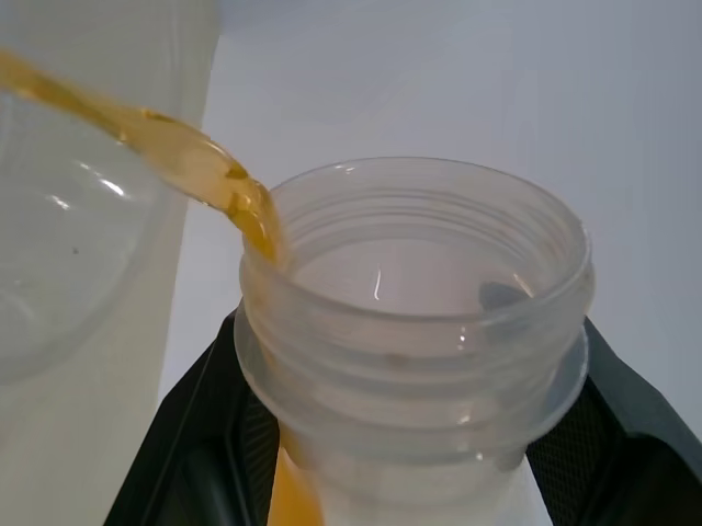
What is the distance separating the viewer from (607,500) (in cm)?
6.2

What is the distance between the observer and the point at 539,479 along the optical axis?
0.074 meters

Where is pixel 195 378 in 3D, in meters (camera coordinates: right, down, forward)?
(-0.023, 0.018, 0.066)

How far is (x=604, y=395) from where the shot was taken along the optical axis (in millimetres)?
63

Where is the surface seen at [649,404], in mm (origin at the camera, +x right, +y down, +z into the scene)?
(44, 21, 62)

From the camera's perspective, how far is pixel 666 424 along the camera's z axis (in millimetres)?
59

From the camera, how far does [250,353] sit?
0.070 m

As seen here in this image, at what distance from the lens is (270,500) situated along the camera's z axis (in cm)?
7.4

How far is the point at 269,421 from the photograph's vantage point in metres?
0.068

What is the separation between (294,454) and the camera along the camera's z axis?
0.233 ft

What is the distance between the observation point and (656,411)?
61mm
